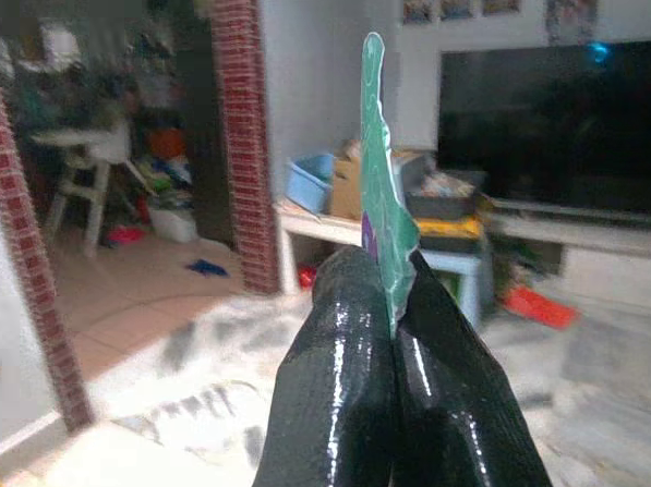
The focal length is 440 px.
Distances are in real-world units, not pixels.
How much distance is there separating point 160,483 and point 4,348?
49.8 cm

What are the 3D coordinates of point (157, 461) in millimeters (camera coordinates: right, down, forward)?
(-433, 562, 1144)

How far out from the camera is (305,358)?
2.43 inches

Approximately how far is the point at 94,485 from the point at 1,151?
0.82 metres

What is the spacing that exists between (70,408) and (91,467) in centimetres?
17.4

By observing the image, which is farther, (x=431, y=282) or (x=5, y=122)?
(x=5, y=122)

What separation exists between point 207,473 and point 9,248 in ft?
2.38

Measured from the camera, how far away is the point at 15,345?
109.1 centimetres

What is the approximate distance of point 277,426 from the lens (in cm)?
5.8

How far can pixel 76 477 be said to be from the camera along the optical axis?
3.626 ft

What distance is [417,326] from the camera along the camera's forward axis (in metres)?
0.06

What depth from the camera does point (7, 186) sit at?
101.8 cm

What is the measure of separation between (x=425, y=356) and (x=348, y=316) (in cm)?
1.2

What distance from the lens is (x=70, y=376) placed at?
3.915 ft

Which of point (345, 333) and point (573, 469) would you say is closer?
point (345, 333)

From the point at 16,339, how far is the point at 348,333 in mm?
1298

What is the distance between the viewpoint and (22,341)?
1101 mm

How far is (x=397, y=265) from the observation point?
0.07 m

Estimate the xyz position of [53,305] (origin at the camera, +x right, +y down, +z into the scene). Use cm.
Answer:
(-69.3, 15.8, 113.4)

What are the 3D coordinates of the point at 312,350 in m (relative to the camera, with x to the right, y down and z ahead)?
(-0.002, 0.015, 0.062)
